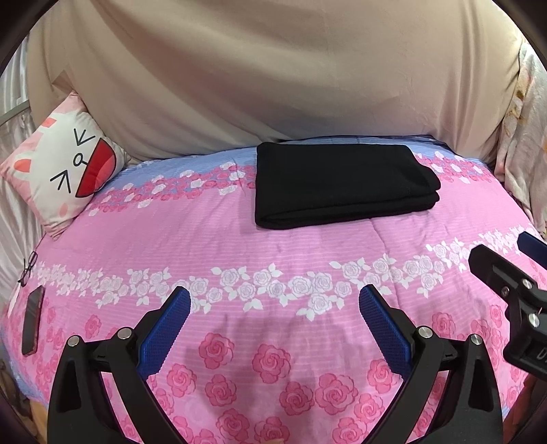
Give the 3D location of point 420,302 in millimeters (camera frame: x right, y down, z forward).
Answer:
(156, 79, 176)

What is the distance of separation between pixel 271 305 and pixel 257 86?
36.7 centimetres

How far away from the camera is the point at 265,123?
1.394ft

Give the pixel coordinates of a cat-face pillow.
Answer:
(65, 167)

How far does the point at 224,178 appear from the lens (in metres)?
0.405

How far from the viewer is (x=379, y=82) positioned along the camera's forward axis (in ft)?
0.990

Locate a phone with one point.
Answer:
(32, 319)

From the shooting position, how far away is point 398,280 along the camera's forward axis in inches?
7.87

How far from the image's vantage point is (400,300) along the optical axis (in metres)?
0.183

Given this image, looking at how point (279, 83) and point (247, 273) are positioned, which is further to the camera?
point (279, 83)

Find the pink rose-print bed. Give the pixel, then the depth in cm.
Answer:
(239, 246), 26.4 cm

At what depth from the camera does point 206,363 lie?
156 millimetres

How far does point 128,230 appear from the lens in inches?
12.32

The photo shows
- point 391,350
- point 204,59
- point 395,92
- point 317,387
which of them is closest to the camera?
point 391,350

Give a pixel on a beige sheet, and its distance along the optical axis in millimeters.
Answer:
[274, 79], 313 millimeters

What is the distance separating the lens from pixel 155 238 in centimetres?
29.0

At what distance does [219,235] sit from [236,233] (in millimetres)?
23

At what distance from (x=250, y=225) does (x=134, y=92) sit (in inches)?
16.79

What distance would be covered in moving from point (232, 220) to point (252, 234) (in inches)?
1.82

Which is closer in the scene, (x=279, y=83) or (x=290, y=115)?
(x=279, y=83)

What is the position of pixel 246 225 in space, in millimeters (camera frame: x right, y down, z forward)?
(-39, -4, 294)
